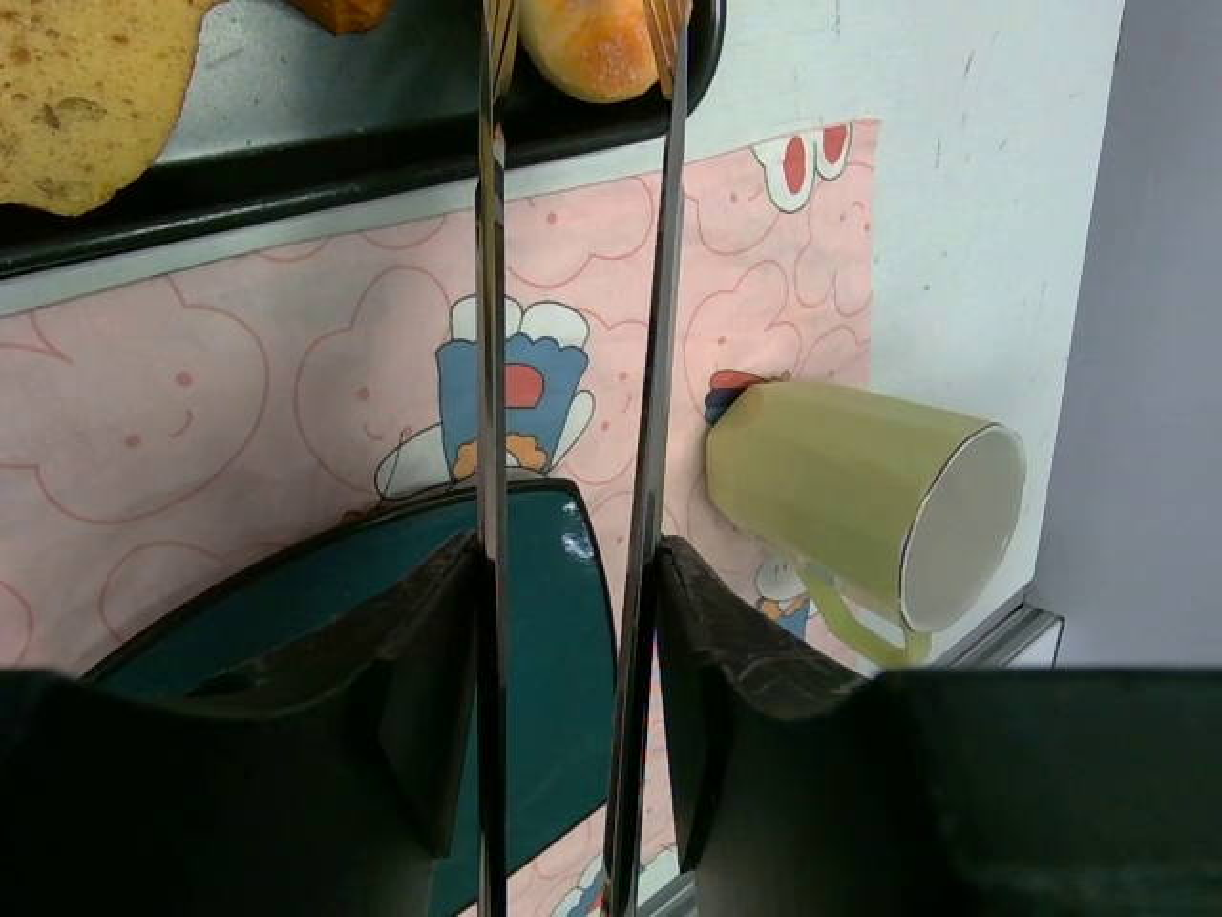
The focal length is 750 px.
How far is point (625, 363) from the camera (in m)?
0.298
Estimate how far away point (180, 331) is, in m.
0.201
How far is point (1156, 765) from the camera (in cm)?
3.1
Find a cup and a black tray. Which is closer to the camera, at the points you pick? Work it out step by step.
Cup: pixel (888, 497), depth ~ 25.8 cm
Black tray: pixel (308, 119), depth ~ 20.5 cm
Depths: 20.5 < 25.8
Closer: black tray
